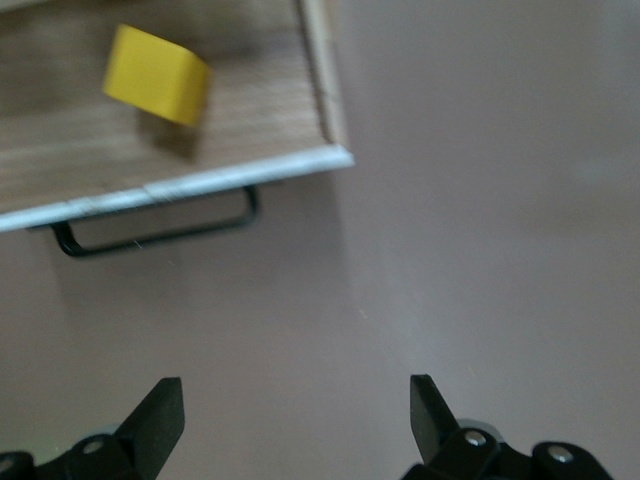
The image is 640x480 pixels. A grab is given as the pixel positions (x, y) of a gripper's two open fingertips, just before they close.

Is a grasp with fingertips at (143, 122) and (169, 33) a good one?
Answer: Yes

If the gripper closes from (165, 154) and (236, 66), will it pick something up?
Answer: No

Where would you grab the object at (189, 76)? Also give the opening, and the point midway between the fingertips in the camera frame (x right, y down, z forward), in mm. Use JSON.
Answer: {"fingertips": [[163, 140], [171, 24]], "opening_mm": 87, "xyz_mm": [-120, -123, 299]}

